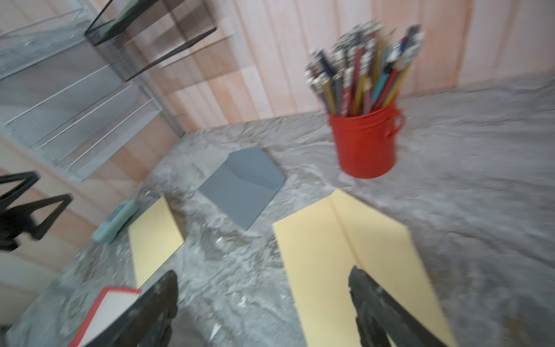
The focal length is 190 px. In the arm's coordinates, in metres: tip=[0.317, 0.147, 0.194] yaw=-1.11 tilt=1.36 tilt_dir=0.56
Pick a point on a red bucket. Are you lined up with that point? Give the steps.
Red bucket: at (365, 134)
Spot straight below the gripper: below the image
Error right in the image ≈ 0.107 m
Error up in the image ≈ 0.198 m
Image right, in the arm's axes = (cos(yaw), sin(yaw)) = (cos(-1.11), sin(-1.11)) = (0.445, -0.896)
Image up, in the arm's axes = (-sin(yaw), cos(yaw)) = (0.896, 0.445)
Move = error right * image right + error up * image up = 0.107 * (0.445, -0.896) + 0.198 * (0.896, 0.445) = (0.225, -0.008) m
Goal = tip + move = (0.317, 0.147) + (0.225, -0.008) = (0.542, 0.139) m
Distance to move = sqrt(0.225^2 + (-0.008)^2) = 0.225 m
Lined up (within 0.02 m)? 0.225 >= 0.02, so no
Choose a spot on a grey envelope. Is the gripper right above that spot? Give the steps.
Grey envelope: at (247, 180)
Spot straight below the gripper: below the image
Error right in the image ≈ -0.134 m
Error up in the image ≈ 0.303 m
Image right, in the arm's axes = (cos(yaw), sin(yaw)) = (cos(-1.11), sin(-1.11)) = (0.445, -0.896)
Image up, in the arm's axes = (-sin(yaw), cos(yaw)) = (0.896, 0.445)
Move = error right * image right + error up * image up = -0.134 * (0.445, -0.896) + 0.303 * (0.896, 0.445) = (0.212, 0.255) m
Goal = tip + move = (0.317, 0.147) + (0.212, 0.255) = (0.529, 0.402) m
Distance to move = sqrt(0.212^2 + 0.255^2) = 0.332 m
Lined up (within 0.02 m)? 0.332 >= 0.02, so no
